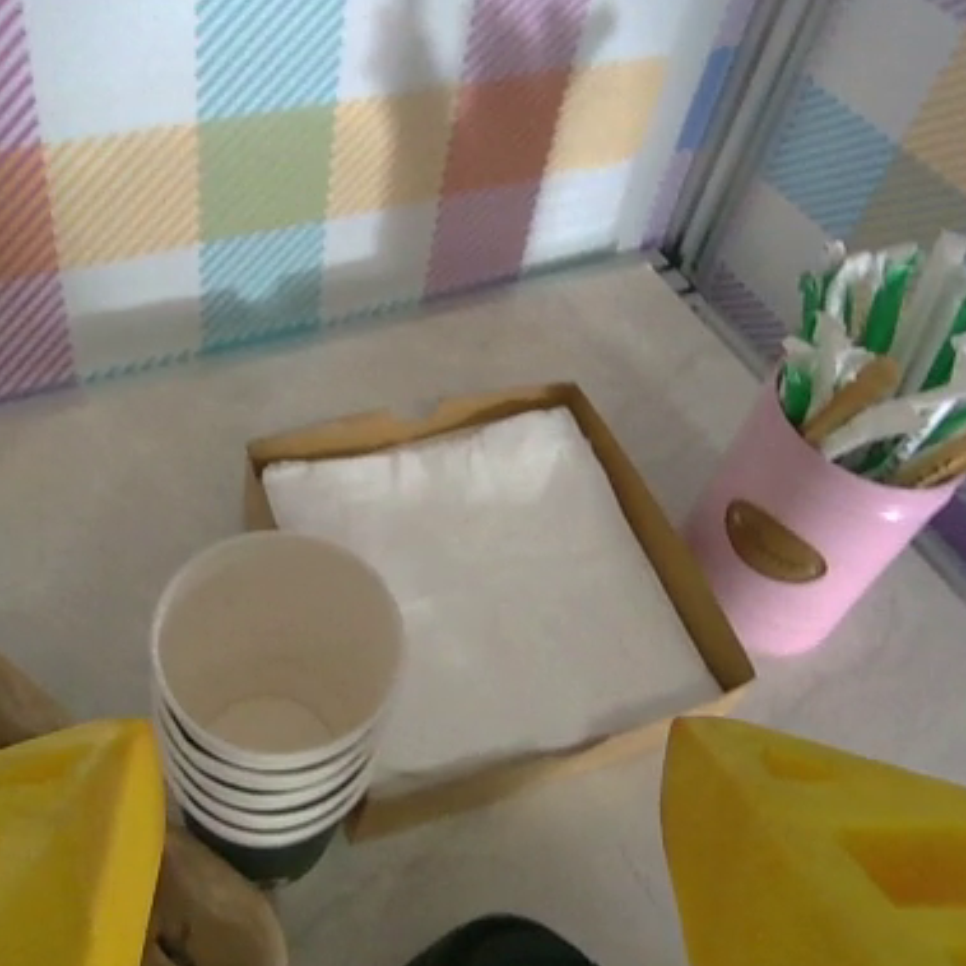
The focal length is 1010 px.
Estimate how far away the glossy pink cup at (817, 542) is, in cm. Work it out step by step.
True size ~ 9.6 cm
Edge pixels: (712, 480), (876, 578)
Size in the image = sqrt((876 - 712)**2 + (578 - 480)**2) = 191 px
Distance from the camera = focal length * true size / size in the image = 1010 * 9.6 / 191 = 50.8 cm
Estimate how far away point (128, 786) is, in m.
0.083
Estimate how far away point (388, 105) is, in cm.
63.0
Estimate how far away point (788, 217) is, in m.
0.780
